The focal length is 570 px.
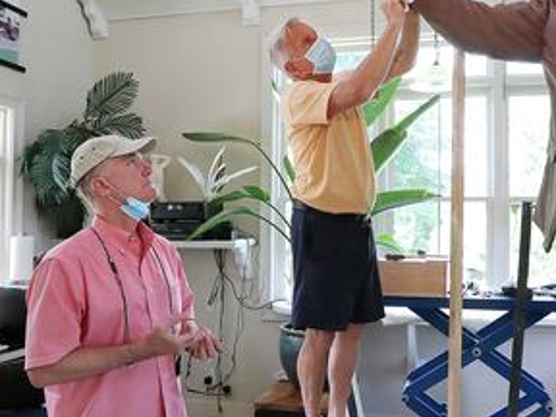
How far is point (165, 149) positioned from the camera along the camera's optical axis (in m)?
4.28

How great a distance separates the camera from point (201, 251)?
4132mm

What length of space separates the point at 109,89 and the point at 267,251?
4.87 feet

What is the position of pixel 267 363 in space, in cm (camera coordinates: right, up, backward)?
(-6, -106, -395)

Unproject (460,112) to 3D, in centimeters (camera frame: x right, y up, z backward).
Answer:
(49, 26, -150)

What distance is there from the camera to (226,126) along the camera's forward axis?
4095mm

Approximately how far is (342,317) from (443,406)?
57.1 inches

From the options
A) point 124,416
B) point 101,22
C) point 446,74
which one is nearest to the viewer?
point 124,416

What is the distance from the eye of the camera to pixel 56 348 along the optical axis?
1.38 metres

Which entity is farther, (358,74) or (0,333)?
(0,333)

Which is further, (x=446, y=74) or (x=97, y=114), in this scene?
(x=97, y=114)

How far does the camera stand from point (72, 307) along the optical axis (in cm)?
141

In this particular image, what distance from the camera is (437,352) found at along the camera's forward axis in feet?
11.6

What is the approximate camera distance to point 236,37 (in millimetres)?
4093

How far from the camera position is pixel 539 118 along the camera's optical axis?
3539 millimetres

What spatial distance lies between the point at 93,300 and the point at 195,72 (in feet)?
9.88

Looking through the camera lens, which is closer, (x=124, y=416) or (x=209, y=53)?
(x=124, y=416)

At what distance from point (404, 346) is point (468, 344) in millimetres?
1030

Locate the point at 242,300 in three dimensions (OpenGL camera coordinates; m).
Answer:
(-0.23, -0.63, -4.00)

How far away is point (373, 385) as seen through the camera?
3651mm

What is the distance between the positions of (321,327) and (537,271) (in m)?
2.34

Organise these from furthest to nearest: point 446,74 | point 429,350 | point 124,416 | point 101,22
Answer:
point 101,22 > point 429,350 > point 446,74 > point 124,416

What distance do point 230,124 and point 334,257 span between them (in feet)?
8.20
